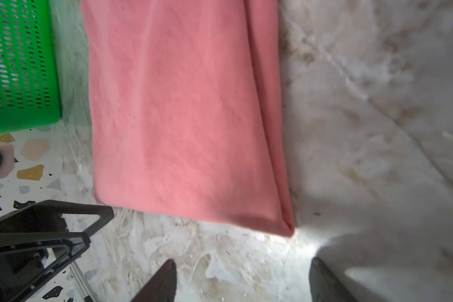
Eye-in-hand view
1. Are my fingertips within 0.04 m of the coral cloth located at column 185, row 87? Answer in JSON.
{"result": false}
